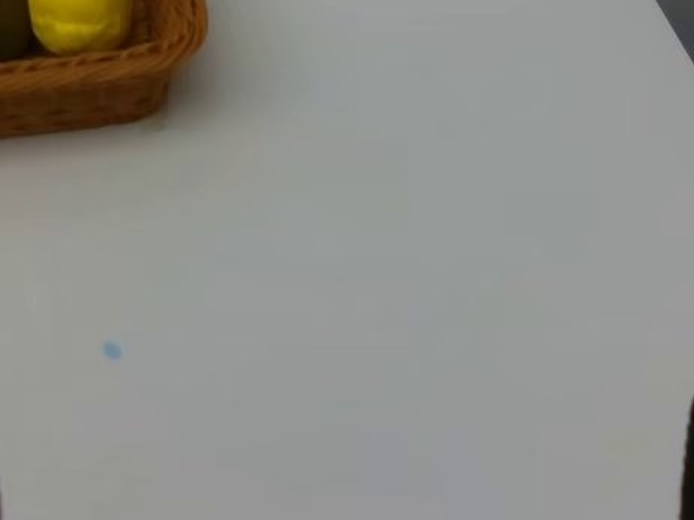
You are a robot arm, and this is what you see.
How long is a straight line from the fingertips to the tan basket at x=14, y=90?
0.407 m in a straight line.
